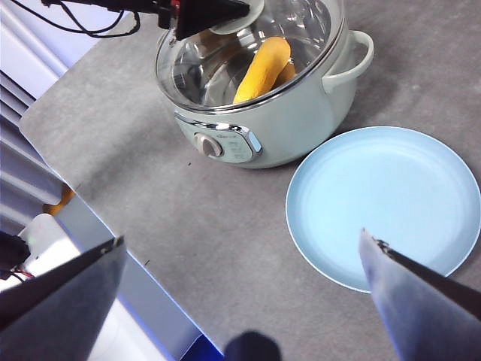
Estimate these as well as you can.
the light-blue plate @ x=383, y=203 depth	38.8 cm.
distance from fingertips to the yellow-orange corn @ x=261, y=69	35.5 cm.
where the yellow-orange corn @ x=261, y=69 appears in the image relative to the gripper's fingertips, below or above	Above.
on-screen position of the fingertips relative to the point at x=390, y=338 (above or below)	Above.
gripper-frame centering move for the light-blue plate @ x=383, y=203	Right: 15.7 cm / down: 9.3 cm.
